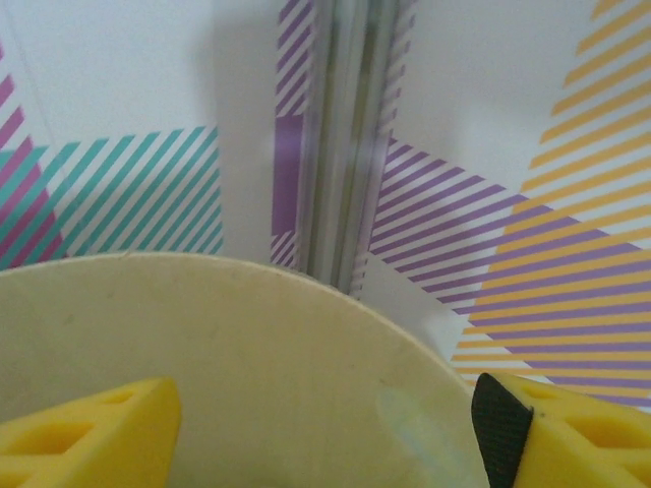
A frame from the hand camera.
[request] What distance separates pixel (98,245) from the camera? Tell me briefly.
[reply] Looks like 0.22 meters.
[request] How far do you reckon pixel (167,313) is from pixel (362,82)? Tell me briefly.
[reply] About 0.17 meters, straight-line.
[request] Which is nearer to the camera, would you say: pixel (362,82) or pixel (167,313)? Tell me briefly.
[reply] Pixel (167,313) is in front.
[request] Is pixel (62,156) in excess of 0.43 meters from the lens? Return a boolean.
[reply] false
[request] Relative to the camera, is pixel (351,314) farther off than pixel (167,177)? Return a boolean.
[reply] false
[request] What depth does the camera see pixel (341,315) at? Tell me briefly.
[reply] 0.18 meters, roughly.
